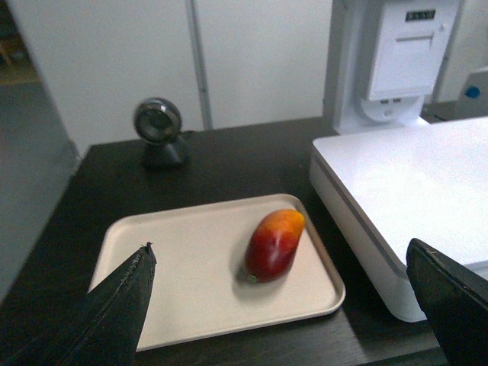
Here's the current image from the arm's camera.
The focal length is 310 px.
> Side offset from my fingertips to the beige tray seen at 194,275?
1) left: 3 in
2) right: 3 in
1
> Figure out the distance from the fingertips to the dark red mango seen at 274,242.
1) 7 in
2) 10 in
2
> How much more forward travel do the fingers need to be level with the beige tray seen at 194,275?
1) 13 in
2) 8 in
2
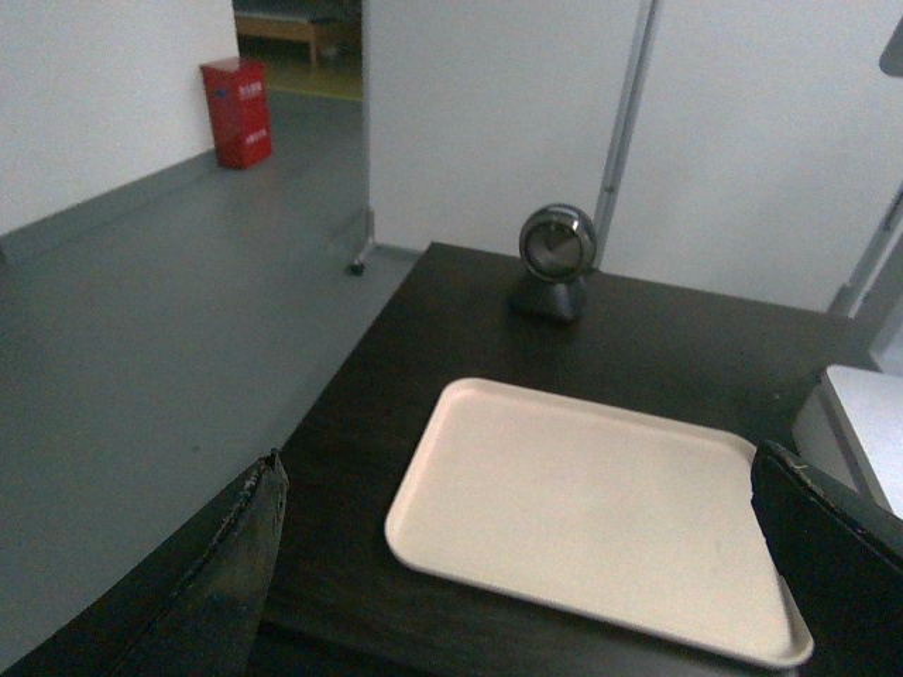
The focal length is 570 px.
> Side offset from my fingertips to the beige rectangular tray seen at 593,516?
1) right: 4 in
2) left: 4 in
1
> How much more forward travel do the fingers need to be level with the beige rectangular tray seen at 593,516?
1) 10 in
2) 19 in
1
